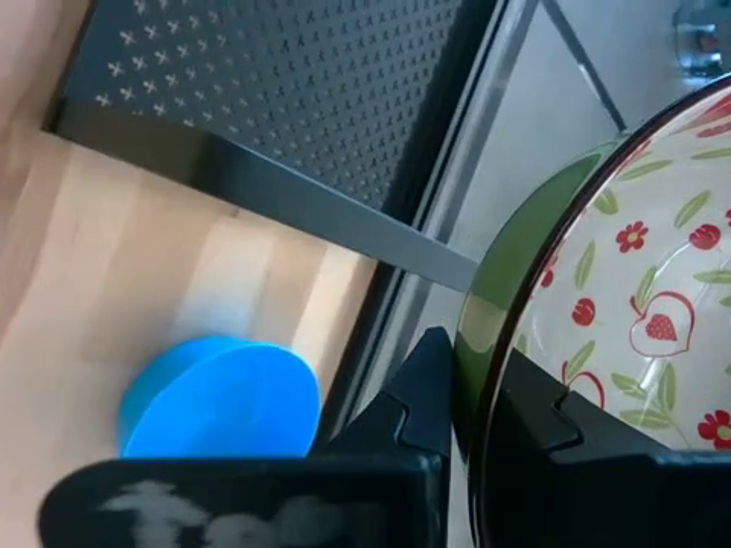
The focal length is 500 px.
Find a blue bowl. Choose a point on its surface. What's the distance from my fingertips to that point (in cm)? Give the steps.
Where the fingertips would meet: pixel (470, 356), depth: about 10.9 cm
Blue bowl: pixel (220, 402), depth: about 31.2 cm
Forward = object depth - fingertip depth = 31.2 - 10.9 = 20.3 cm
Right of the fingertips: about -13.8 cm
Down from the fingertips: about 6.4 cm
Distance = sqrt(forward^2 + right^2 + down^2) = sqrt(20.3^2 + (-13.8)^2 + 6.4^2) = 25.4 cm
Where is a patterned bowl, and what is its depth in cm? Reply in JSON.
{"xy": [693, 279], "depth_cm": 13.5}
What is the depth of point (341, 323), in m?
0.383
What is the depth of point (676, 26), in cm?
296.1
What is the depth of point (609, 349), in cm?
13.7
